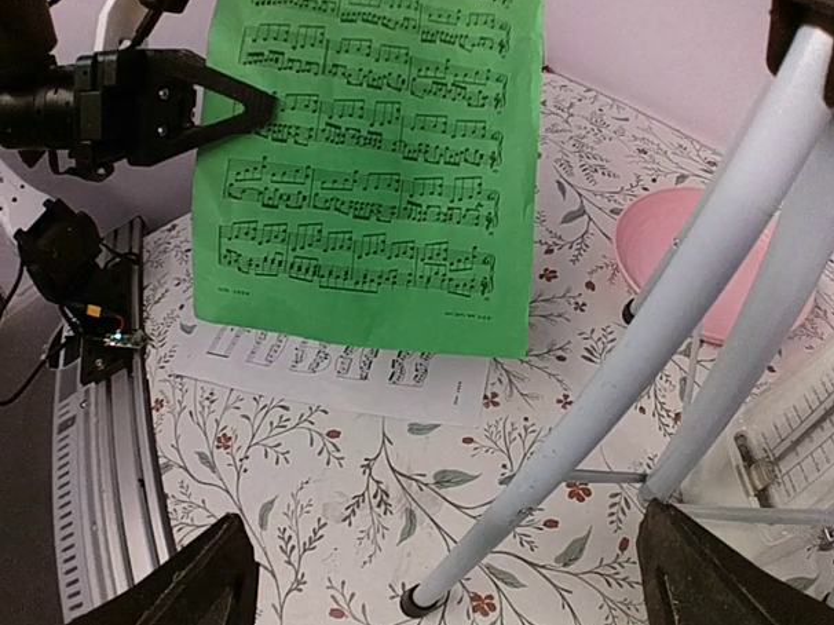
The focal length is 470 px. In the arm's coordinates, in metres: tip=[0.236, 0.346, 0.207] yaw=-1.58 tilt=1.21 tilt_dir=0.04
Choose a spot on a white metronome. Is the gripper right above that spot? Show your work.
White metronome: pixel (812, 435)
Where the gripper would land: (495, 617)
Offset right in the image ≈ 0.162 m
Offset up in the image ≈ 0.041 m
Image right, in the arm's axes = (cos(yaw), sin(yaw)) = (cos(-1.58), sin(-1.58)) = (-0.009, -1.000)
Image up, in the arm's axes = (-sin(yaw), cos(yaw)) = (1.000, -0.009)
Move = offset right * image right + offset up * image up = 0.162 * (-0.009, -1.000) + 0.041 * (1.000, -0.009) = (0.040, -0.162) m
New position = tip + move = (0.236, 0.346) + (0.040, -0.162) = (0.276, 0.184) m
Length of the move = sqrt(0.040^2 + (-0.162)^2) = 0.167 m
Lined up (within 0.02 m)? 0.167 >= 0.02, so no
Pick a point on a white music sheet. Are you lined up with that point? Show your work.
White music sheet: pixel (324, 364)
Where the gripper would land: (495, 617)
Offset right in the image ≈ -0.128 m
Offset up in the image ≈ 0.200 m
Image right, in the arm's axes = (cos(yaw), sin(yaw)) = (cos(-1.58), sin(-1.58)) = (-0.009, -1.000)
Image up, in the arm's axes = (-sin(yaw), cos(yaw)) = (1.000, -0.009)
Move = offset right * image right + offset up * image up = -0.128 * (-0.009, -1.000) + 0.200 * (1.000, -0.009) = (0.201, 0.126) m
New position = tip + move = (0.236, 0.346) + (0.201, 0.126) = (0.437, 0.472) m
Length of the move = sqrt(0.201^2 + 0.126^2) = 0.237 m
Lined up (within 0.02 m)? 0.237 >= 0.02, so no
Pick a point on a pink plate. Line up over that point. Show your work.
Pink plate: pixel (654, 236)
Where the gripper would land: (495, 617)
Offset right in the image ≈ 0.180 m
Offset up in the image ≈ 0.306 m
Image right, in the arm's axes = (cos(yaw), sin(yaw)) = (cos(-1.58), sin(-1.58)) = (-0.009, -1.000)
Image up, in the arm's axes = (-sin(yaw), cos(yaw)) = (1.000, -0.009)
Move = offset right * image right + offset up * image up = 0.180 * (-0.009, -1.000) + 0.306 * (1.000, -0.009) = (0.304, -0.183) m
New position = tip + move = (0.236, 0.346) + (0.304, -0.183) = (0.540, 0.163) m
Length of the move = sqrt(0.304^2 + (-0.183)^2) = 0.355 m
Lined up before moving (within 0.02 m)? 0.355 >= 0.02, so no
